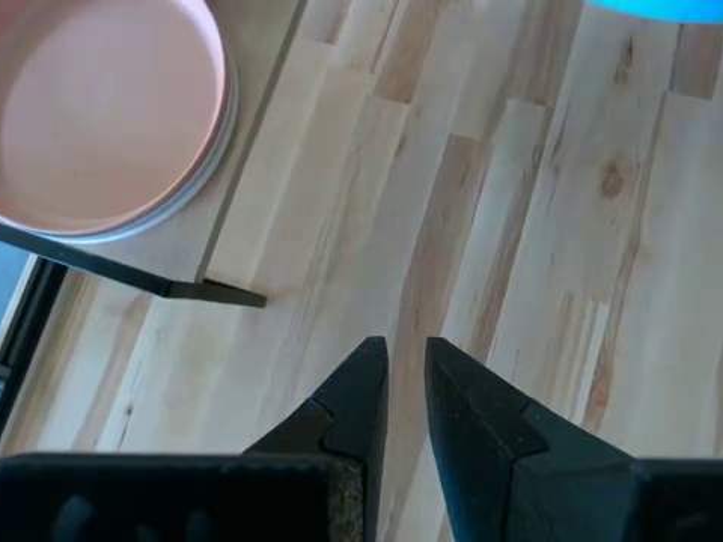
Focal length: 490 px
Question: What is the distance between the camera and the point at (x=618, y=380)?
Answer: 40.6 cm

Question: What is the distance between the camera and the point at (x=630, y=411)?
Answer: 40.1 cm

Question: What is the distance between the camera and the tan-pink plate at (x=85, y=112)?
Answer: 33.6 cm

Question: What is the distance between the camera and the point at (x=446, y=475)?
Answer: 8.5 cm

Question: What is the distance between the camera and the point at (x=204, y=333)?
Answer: 45.3 cm

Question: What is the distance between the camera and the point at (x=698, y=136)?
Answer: 43.6 cm

